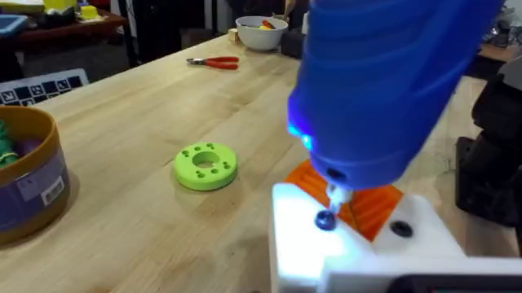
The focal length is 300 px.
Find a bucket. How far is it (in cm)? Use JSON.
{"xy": [29, 176], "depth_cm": 28.8}
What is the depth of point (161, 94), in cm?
61.5
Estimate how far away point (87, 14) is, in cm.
141.6
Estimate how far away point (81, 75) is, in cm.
143.4
